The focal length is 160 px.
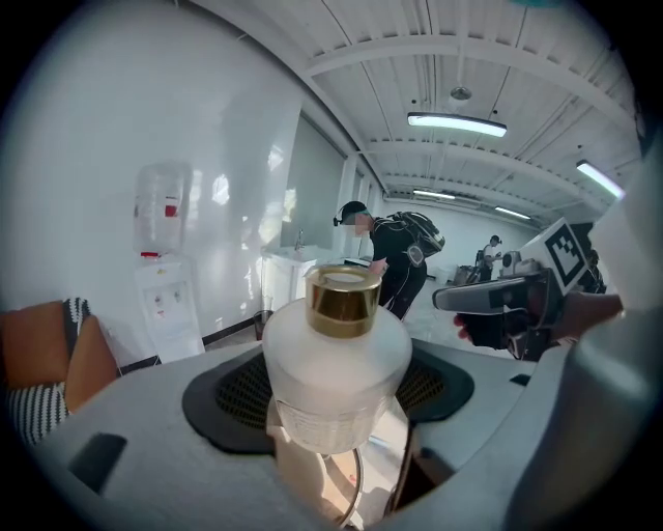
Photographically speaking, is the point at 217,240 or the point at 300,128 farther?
the point at 300,128

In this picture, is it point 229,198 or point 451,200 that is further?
point 451,200

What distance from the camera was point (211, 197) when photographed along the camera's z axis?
0.920 metres

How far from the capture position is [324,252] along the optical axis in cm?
195.9

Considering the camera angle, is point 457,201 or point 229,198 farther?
point 457,201

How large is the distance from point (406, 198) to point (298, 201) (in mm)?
4302

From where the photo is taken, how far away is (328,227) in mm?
2792

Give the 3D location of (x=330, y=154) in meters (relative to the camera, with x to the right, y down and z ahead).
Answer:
(-0.018, -1.814, 2.295)

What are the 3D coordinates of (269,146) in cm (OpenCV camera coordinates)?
(-57.6, -107.7, 119.6)

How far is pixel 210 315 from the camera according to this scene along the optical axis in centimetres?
107.9

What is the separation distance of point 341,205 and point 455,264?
447.3 centimetres

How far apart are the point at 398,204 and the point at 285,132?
4756 millimetres

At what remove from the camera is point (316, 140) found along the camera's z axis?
1901 mm

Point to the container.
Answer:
(334, 358)

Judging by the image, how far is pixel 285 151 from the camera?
1.362 meters

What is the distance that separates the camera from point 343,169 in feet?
9.059

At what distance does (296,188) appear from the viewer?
184.8 centimetres

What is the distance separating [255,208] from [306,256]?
2.132 ft
